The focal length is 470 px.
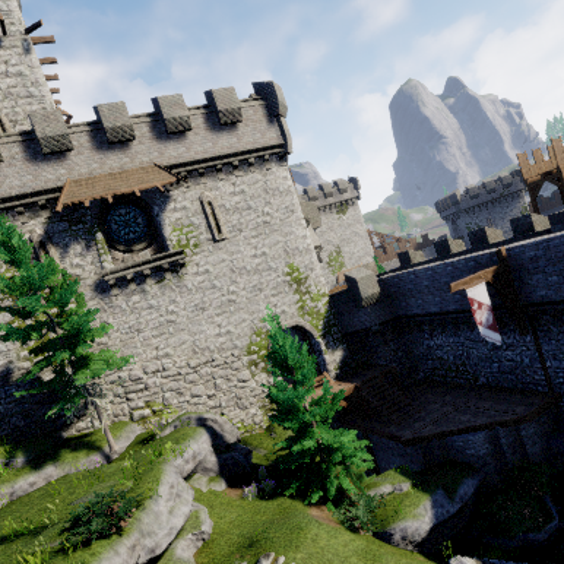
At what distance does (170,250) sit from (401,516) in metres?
16.9

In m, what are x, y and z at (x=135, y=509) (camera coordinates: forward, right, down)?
(13.96, -4.47, 6.96)

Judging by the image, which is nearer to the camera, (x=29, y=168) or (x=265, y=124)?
(x=29, y=168)

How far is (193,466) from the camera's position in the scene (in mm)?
17701

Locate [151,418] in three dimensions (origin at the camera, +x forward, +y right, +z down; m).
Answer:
(22.98, -6.44, 6.82)

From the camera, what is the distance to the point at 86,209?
22.9 m

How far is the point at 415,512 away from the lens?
53.2 ft

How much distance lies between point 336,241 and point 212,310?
43.1 meters

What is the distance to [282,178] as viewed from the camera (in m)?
28.4

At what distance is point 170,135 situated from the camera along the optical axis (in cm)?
2575

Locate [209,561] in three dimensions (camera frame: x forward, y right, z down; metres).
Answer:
(14.46, -2.33, 9.03)

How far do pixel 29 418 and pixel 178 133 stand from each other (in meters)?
15.9

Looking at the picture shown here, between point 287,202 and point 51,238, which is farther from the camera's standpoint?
point 287,202

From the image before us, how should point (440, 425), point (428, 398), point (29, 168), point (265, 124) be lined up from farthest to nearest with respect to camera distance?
point (265, 124) > point (428, 398) > point (29, 168) > point (440, 425)

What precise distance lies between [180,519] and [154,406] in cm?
916

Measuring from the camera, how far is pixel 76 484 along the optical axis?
1681 centimetres

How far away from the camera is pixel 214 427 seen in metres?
20.6

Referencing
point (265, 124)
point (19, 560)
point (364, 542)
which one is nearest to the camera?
point (19, 560)

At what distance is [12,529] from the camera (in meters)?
14.5

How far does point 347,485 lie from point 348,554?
3.11 m

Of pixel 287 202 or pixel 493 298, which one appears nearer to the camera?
pixel 493 298

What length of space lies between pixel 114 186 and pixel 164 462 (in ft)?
45.2

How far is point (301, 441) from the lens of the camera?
1791 centimetres
